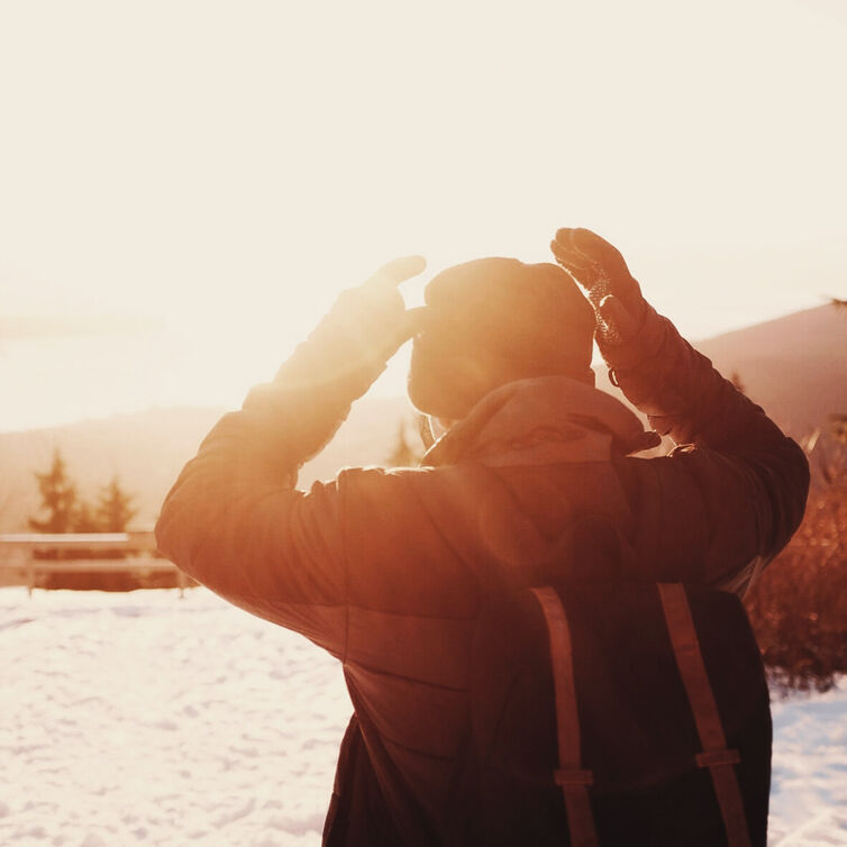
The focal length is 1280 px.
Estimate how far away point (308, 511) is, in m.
1.383
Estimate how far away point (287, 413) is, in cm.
148.2
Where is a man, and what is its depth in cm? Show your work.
Location: (471, 494)
Edge pixels: (273, 620), (695, 355)
Apparent size = √((695 − 273)² + (620 − 355)²) = 498 px
Real size ≈ 56.7 cm
Distance = focal length × real size ÷ apparent size = 1280 × 56.7 ÷ 498 = 145.7 cm
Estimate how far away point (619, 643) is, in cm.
136.1
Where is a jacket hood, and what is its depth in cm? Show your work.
Location: (543, 426)
Edge pixels: (428, 451), (655, 433)
Apparent size = √((655 − 428)² + (451 − 433)²) = 228 px
Real size ≈ 25.7 cm
Distance = focal length × real size ÷ apparent size = 1280 × 25.7 ÷ 228 = 144.3 cm
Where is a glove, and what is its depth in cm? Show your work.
Location: (357, 334)
Edge pixels: (307, 386), (425, 261)
Apparent size = √((425 − 307)² + (386 − 261)²) = 172 px
Real size ≈ 20.4 cm
Distance = focal length × real size ÷ apparent size = 1280 × 20.4 ÷ 172 = 151.8 cm
